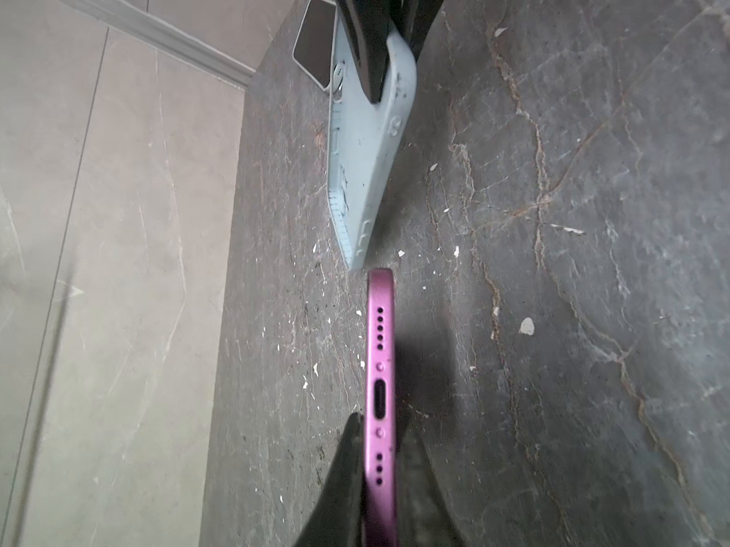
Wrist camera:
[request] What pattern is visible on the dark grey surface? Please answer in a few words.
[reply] Marble-like veins, brown and white
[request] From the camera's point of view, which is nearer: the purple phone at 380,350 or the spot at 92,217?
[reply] The purple phone at 380,350.
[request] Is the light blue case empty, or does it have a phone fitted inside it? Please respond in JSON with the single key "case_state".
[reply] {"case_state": "empty"}
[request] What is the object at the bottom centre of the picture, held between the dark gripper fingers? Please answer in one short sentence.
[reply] It is a pink-purple smartphone seen from its bottom edge.
